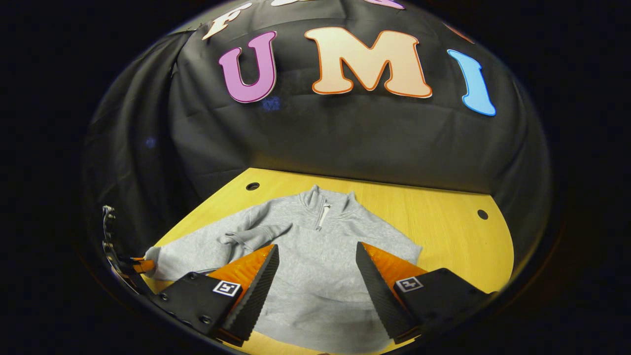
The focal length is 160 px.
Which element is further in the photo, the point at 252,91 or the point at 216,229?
the point at 252,91

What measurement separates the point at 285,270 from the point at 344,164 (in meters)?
0.425

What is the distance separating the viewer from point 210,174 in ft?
2.343

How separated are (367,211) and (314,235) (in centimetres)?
15.6

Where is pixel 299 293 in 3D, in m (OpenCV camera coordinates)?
(-0.030, 0.231, 0.219)

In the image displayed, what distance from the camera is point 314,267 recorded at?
272 millimetres

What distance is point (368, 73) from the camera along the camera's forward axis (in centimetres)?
34.1

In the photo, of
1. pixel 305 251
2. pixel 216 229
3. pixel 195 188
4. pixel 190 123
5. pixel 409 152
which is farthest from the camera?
pixel 195 188

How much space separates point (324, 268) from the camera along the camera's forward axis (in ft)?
0.876

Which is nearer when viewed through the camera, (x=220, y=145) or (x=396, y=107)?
(x=396, y=107)

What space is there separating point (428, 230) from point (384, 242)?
0.514 ft

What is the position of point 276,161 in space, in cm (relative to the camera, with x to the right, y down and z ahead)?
(-16.9, -9.5, 64.6)

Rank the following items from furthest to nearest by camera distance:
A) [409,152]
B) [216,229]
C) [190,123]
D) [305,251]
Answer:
[190,123] > [409,152] > [216,229] > [305,251]

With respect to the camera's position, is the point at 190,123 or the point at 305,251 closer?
the point at 305,251

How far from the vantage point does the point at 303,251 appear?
31.7cm

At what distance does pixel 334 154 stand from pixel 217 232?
47.0 centimetres

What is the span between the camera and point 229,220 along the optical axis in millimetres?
411

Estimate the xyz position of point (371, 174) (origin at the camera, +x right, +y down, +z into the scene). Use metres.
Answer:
(0.195, -0.029, 0.539)

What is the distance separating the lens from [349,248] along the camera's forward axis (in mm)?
305

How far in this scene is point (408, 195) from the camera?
473 mm

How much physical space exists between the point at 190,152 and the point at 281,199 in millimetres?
633

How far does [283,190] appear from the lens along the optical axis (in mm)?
559

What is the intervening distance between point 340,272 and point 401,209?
28.5 cm
